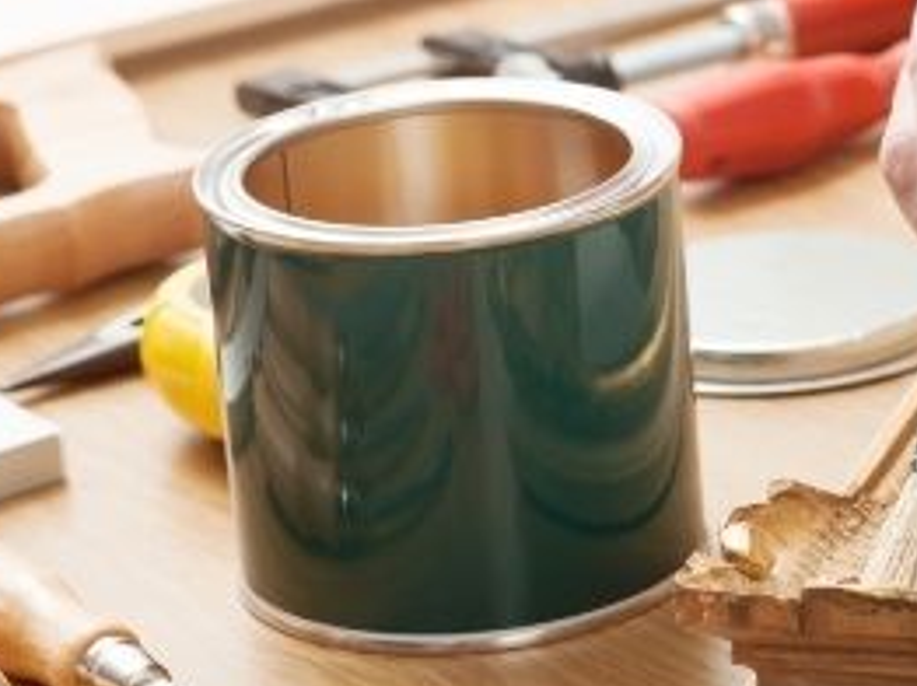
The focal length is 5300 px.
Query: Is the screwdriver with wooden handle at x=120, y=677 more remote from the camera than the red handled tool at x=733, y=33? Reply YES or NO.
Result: NO
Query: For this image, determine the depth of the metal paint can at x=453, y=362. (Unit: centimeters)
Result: 125.0 cm
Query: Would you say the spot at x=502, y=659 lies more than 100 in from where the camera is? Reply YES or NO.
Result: NO
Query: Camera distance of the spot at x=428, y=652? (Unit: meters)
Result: 1.293 m
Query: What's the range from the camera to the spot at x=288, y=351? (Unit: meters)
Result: 1.254 m
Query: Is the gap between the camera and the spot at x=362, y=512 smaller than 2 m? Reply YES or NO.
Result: YES
